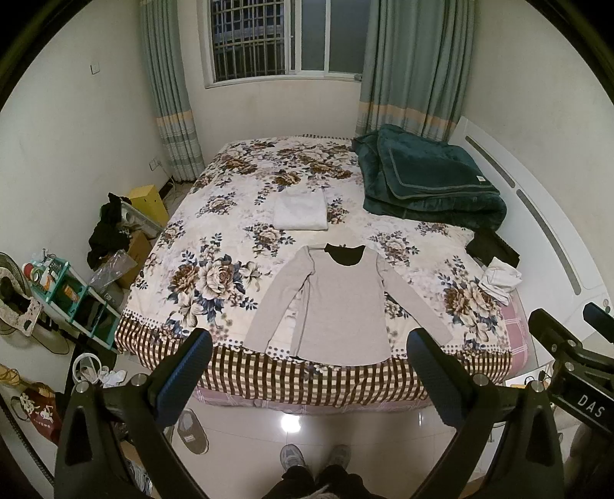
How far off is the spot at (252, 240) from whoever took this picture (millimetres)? 1040 mm, roughly.
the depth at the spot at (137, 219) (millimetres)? Estimated at 1364 mm.
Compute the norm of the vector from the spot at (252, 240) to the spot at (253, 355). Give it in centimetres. My estimate is 52.2 cm.
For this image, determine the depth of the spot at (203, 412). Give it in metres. Its depth is about 1.011 m.
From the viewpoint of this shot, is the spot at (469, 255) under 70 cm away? No.
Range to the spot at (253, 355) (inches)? Approximately 28.4 in.
